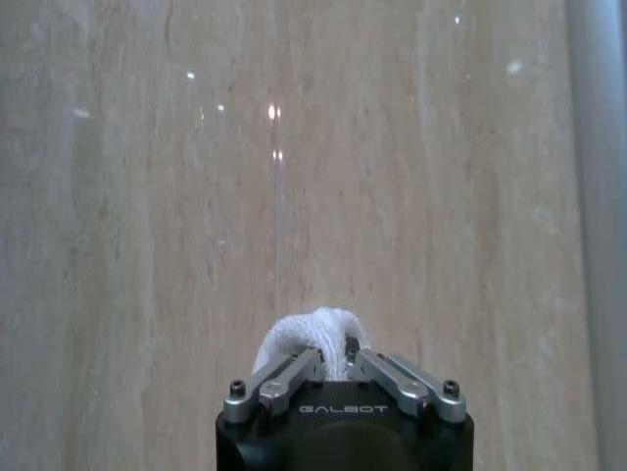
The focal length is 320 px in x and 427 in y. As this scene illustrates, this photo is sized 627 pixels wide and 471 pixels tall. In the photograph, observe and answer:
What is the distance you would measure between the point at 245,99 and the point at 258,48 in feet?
0.11

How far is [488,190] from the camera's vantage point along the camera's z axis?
10.29 inches

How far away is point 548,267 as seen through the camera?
0.26 m

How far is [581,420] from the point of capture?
248 mm

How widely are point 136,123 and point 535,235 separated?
332 millimetres

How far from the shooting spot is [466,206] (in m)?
0.26

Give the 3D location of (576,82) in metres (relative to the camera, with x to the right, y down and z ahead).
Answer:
(0.218, -0.100, 0.266)

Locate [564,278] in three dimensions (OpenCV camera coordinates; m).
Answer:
(0.201, 0.021, 0.257)

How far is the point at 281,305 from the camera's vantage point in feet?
0.82

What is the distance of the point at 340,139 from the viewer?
0.26 meters

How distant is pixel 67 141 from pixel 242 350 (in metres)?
0.19

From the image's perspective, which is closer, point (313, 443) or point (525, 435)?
point (313, 443)

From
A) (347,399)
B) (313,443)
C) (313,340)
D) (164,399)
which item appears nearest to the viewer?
(313,443)

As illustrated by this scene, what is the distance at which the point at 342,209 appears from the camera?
0.26 metres

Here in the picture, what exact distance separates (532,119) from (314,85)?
18.4 centimetres

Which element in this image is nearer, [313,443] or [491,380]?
[313,443]

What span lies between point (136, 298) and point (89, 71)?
0.15 meters

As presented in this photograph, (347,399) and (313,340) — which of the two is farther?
(313,340)

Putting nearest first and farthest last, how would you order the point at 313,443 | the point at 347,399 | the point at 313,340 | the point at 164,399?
the point at 313,443 < the point at 347,399 < the point at 313,340 < the point at 164,399

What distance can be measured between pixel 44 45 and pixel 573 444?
0.49 meters

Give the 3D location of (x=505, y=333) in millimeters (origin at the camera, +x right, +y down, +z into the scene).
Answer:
(150, 54, 253)

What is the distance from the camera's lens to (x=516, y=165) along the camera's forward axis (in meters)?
0.26

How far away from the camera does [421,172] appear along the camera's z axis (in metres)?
0.26
